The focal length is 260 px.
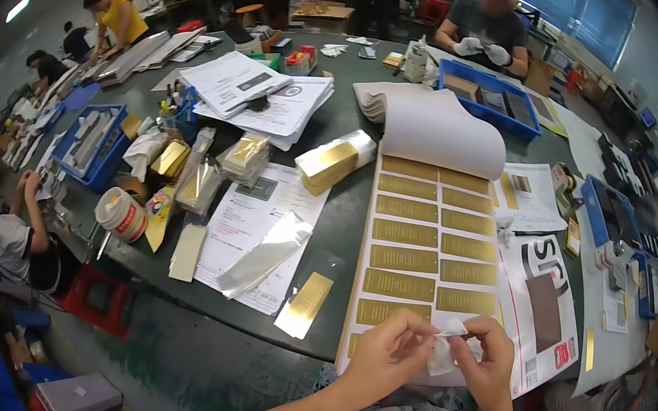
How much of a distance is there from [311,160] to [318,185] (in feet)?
0.166

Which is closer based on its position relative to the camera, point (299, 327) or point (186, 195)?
point (299, 327)

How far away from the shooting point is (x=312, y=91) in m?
0.572

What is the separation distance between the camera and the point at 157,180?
1.739 ft

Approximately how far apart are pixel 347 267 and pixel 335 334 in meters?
0.119

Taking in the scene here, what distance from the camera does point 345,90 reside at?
0.696 metres

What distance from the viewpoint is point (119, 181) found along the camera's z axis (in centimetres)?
47.6

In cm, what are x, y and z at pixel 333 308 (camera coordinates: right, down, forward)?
(0.7, 17.2, 40.3)

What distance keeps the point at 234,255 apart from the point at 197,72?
0.562m

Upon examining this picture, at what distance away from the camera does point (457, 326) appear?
0.217 m

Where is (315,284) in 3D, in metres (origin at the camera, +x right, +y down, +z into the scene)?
(-0.023, 0.134, 0.419)

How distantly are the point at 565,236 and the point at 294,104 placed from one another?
762 mm

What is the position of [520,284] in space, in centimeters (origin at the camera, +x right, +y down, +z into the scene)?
(39.6, 15.6, 39.5)

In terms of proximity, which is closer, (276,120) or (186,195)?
(186,195)

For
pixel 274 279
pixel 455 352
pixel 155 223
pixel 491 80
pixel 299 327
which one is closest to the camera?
pixel 455 352

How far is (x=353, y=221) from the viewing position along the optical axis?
477 mm

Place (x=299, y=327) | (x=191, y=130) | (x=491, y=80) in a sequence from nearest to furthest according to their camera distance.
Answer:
(x=299, y=327) < (x=191, y=130) < (x=491, y=80)

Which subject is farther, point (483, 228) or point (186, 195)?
point (186, 195)

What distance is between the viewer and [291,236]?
0.464m

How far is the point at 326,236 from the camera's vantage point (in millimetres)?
463

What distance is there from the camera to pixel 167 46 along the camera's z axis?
0.935 metres

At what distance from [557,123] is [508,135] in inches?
16.43

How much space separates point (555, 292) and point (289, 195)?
0.633 metres
